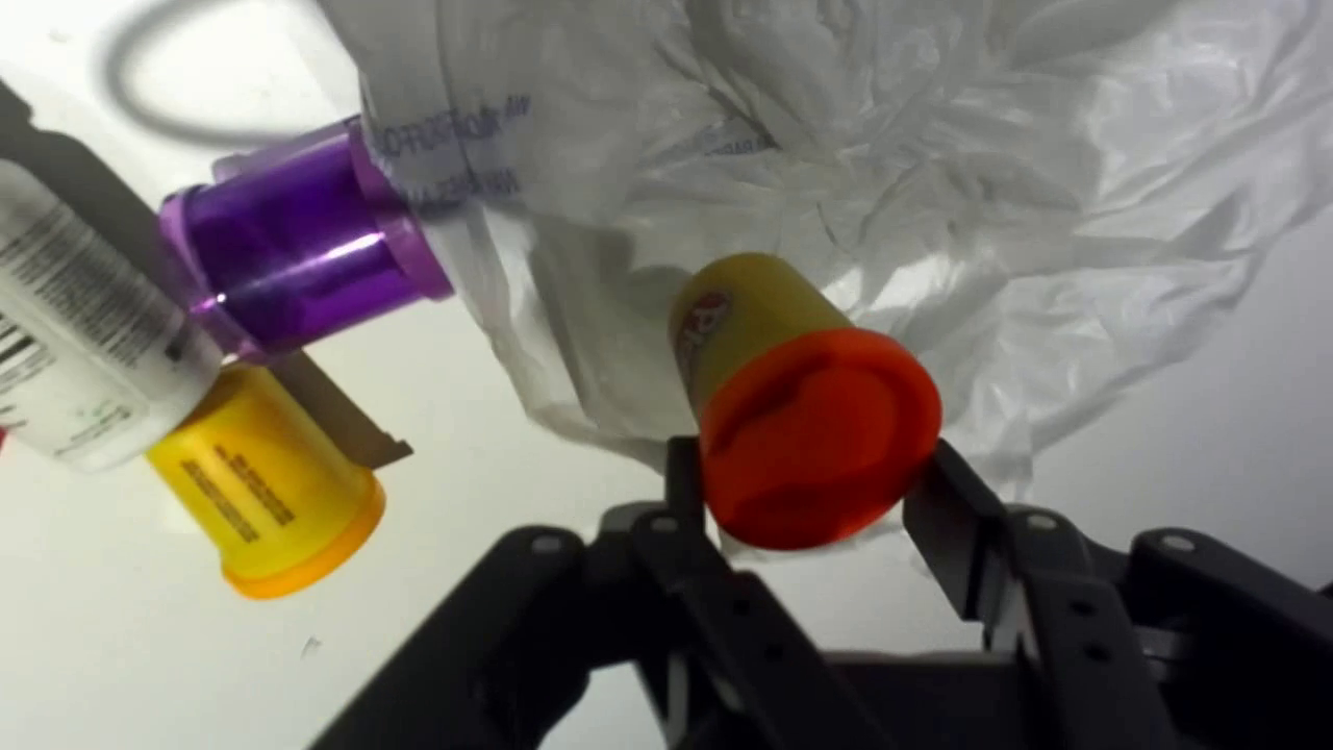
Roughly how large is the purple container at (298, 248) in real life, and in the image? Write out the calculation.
Actual size ≈ 5.6 cm
Edge pixels: (178, 293), (405, 205)
Size in the image = √((405 - 178)² + (293 - 205)²) = 243 px
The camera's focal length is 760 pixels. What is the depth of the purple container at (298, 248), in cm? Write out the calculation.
Depth = focal length × actual size / size in the image = 760 × 5.6 / 243 = 17.5 cm
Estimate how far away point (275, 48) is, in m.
0.186
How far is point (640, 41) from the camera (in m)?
0.203
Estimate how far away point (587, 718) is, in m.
0.408
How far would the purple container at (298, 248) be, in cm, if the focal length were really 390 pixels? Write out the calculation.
Depth = focal length × actual size / size in the image = 390 × 5.6 / 243 = 9.0 cm
